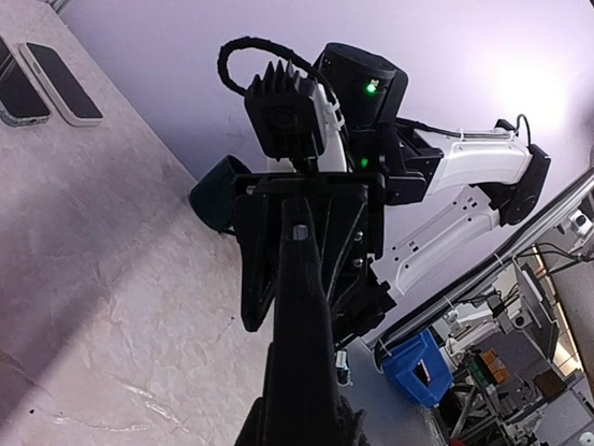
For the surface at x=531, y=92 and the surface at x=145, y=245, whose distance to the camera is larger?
the surface at x=531, y=92

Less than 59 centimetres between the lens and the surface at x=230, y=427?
yes

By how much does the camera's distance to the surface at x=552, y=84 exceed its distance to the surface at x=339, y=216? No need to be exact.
43 centimetres

